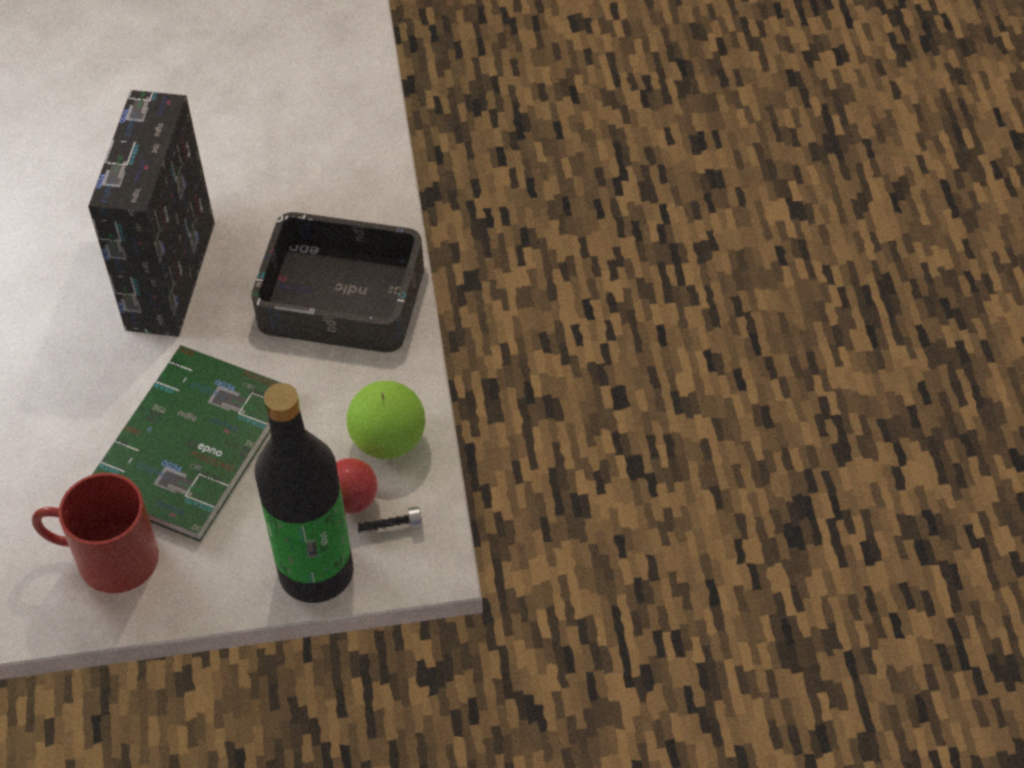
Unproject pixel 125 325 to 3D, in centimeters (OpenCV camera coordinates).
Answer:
(-41.9, -6.3, 218.5)

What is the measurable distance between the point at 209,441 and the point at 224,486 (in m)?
0.059

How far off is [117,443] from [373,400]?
0.905 feet

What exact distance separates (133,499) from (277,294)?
12.92 inches

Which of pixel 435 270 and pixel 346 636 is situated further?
pixel 435 270

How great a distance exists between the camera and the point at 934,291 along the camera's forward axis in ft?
11.120

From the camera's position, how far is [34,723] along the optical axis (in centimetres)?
296.3

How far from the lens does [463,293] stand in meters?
3.410

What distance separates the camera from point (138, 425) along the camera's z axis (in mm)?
2100

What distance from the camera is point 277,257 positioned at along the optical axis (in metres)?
2.213

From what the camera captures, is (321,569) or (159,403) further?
(159,403)

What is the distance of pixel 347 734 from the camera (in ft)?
9.648

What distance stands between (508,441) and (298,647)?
484 mm

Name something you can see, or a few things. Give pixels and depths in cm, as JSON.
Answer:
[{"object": "bolt", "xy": [395, 521], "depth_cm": 202.8}, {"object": "bin", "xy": [338, 282], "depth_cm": 222.3}]

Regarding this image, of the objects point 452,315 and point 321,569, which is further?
point 452,315

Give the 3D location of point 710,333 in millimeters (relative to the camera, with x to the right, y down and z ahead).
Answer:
(330, -84, 3349)

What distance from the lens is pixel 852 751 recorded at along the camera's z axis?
114.45 inches

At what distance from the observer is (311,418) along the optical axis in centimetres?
212.1
